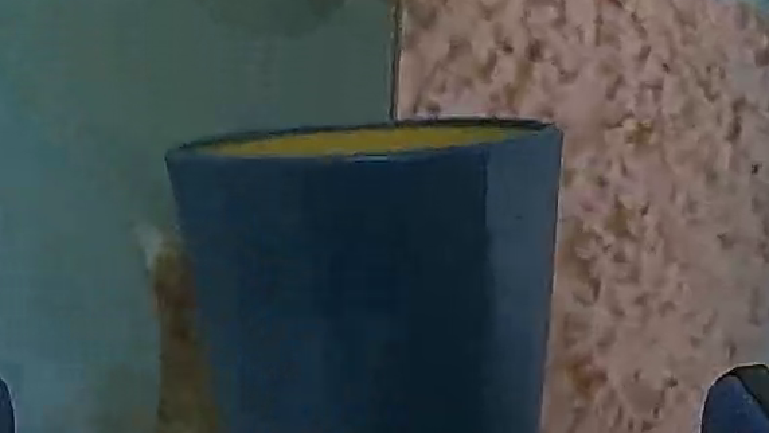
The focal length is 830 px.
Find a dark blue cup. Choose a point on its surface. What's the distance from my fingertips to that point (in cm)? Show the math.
Where the fingertips would meet: at (369, 352), depth ≈ 13.1 cm
Dark blue cup: at (369, 272), depth ≈ 13.1 cm
Forward = object depth - fingertip depth = 13.1 - 13.1 = 0.0 cm
Right of the fingertips ≈ 0.0 cm
Down from the fingertips ≈ -1.3 cm
Distance = sqrt(forward^2 + right^2 + down^2) = sqrt(0.0^2 + 0.0^2 + (-1.3)^2) = 1.3 cm
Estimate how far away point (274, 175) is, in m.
0.129
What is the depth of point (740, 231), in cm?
23.1
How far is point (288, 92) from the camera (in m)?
0.198
